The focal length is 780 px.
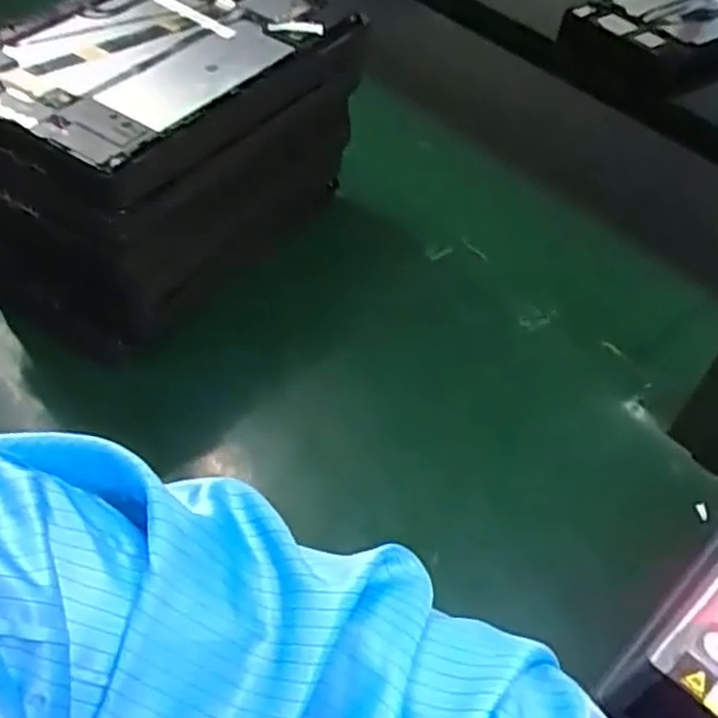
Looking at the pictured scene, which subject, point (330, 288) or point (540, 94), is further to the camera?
point (540, 94)

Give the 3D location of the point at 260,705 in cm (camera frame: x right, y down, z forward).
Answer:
(-3.0, 10.7, 24.2)

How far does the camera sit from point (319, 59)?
0.50 m

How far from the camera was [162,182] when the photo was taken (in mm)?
428

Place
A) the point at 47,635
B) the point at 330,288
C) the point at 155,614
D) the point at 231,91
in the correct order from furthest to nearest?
the point at 330,288
the point at 231,91
the point at 155,614
the point at 47,635

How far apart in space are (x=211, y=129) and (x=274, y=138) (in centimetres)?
5.8

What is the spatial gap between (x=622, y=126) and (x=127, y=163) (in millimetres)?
604

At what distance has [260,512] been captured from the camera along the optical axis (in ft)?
0.92

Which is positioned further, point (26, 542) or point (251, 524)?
point (251, 524)

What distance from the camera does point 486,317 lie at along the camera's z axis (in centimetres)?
57.9

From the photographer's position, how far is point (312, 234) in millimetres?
560

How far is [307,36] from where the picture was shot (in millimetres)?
509

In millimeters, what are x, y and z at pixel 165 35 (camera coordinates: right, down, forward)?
(-122, -204, 489)

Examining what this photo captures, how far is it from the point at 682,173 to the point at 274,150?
0.51 m

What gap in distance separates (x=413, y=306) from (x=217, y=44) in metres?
0.23

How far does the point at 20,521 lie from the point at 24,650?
0.119ft

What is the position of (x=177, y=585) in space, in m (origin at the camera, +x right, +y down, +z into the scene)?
(-0.055, 0.069, 0.237)

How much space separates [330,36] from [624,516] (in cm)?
35.9

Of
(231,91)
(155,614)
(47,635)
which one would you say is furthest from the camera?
(231,91)

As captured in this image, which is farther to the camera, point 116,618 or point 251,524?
point 251,524

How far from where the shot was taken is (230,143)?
46.1cm

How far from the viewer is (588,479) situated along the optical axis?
19.39 inches

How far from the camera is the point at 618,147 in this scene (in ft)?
2.73
